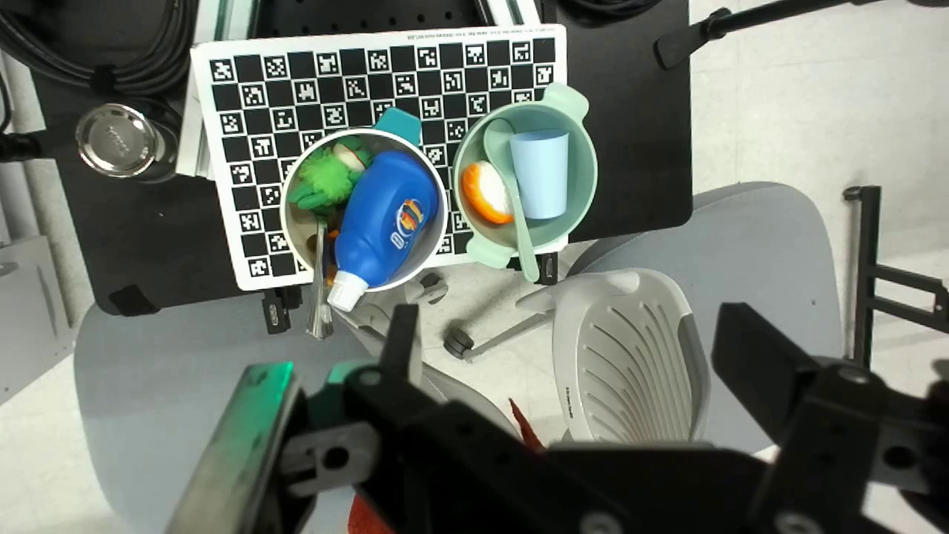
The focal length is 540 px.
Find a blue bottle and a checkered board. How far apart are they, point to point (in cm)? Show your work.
Blue bottle: pixel (394, 201), depth: about 46.3 cm
Checkered board: pixel (291, 90), depth: about 49.8 cm
Gap in the image plane: about 14.5 cm
Depth gap = 49.8 - 46.3 = 3.5 cm
Distance = sqrt(gap in the image plane^2 + depth gap^2) = sqrt(14.5^2 + 3.5^2) = 14.9 cm
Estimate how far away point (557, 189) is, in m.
0.522
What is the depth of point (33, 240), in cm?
104.6
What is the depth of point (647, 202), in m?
0.652
